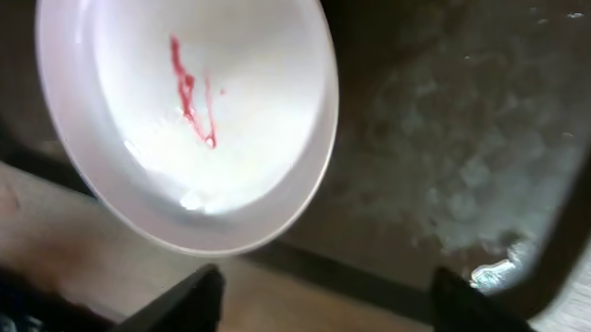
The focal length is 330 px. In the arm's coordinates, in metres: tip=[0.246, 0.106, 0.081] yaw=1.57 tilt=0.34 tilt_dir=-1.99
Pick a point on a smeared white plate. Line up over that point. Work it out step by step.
Smeared white plate: at (245, 131)
Spot straight below the gripper: (375, 179)
Gap right in the image ≈ -0.076 m
Gap up in the image ≈ 0.021 m
Image right, in the arm's axes = (cos(yaw), sin(yaw)) = (cos(1.57), sin(1.57)) = (0.001, 1.000)
Image up, in the arm's axes = (-sin(yaw), cos(yaw)) = (-1.000, 0.001)
Move = gap right · image right + gap up · image up = -0.076 · (0.001, 1.000) + 0.021 · (-1.000, 0.001) = (-0.021, -0.076) m
Target = tip + move = (0.246, 0.106) + (-0.021, -0.076) = (0.225, 0.030) m
Length of the move = √((-0.021)² + (-0.076)²) = 0.079 m
Already lined up (within 0.02 m)? 0.079 ≥ 0.02, so no
